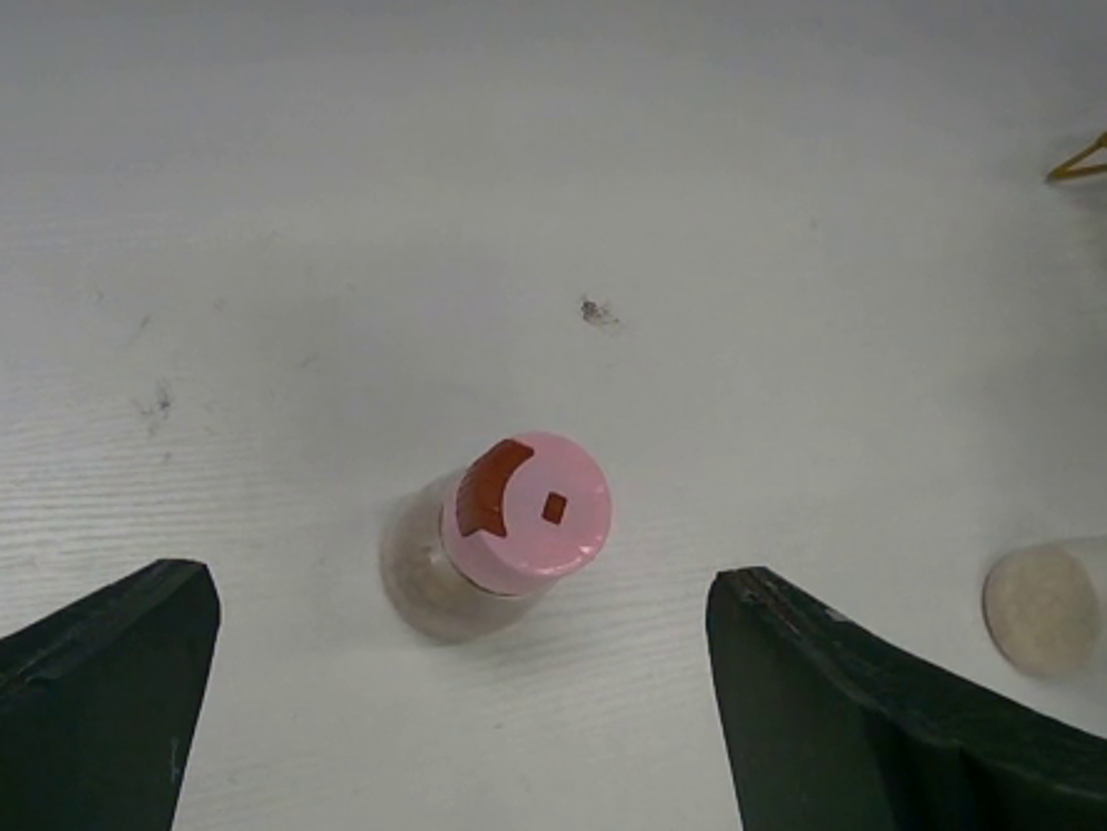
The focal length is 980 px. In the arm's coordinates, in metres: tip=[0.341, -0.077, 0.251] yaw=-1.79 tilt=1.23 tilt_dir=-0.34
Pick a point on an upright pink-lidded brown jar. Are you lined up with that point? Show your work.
Upright pink-lidded brown jar: at (517, 527)
Where the gripper would land if it went straight down: (287, 713)
Gap right in the picture: about 0.053 m
Gap up in the picture: about 0.047 m
Picture right, in the arm's axes = (cos(yaw), sin(yaw)) = (cos(-1.79), sin(-1.79)) = (-0.217, -0.976)
Picture up, in the arm's axes = (-sin(yaw), cos(yaw)) = (0.976, -0.217)
Move = gap right * picture right + gap up * picture up = 0.053 * (-0.217, -0.976) + 0.047 * (0.976, -0.217) = (0.034, -0.062) m
New position = tip + move = (0.341, -0.077) + (0.034, -0.062) = (0.375, -0.139) m
Length of the move = sqrt(0.034^2 + (-0.062)^2) = 0.071 m
Lined up (within 0.02 m)? 0.071 >= 0.02, so no
